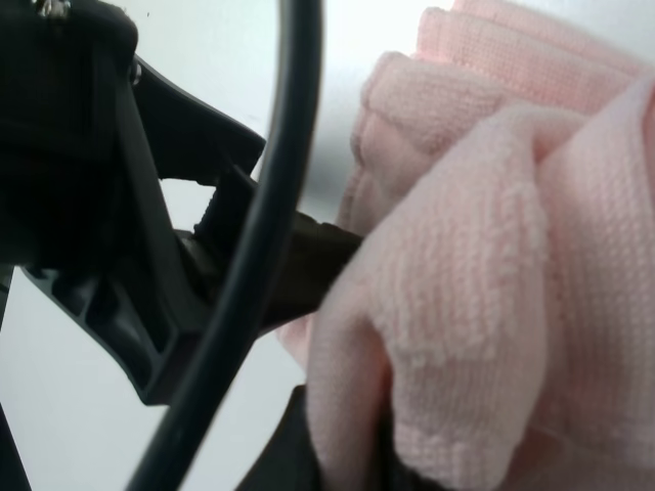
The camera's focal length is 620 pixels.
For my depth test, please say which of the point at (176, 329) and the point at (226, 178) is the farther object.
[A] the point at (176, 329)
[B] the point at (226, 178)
[B]
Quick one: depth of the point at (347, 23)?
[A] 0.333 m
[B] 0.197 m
[B]
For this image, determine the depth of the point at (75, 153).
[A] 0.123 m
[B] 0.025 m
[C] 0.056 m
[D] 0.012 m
[A]
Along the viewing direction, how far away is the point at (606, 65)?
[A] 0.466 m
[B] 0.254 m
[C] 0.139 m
[C]
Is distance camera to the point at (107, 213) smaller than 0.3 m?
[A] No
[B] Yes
[B]
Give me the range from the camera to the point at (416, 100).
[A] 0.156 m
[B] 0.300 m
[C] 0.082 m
[A]
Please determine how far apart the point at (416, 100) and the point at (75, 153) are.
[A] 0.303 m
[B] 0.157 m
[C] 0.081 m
[C]
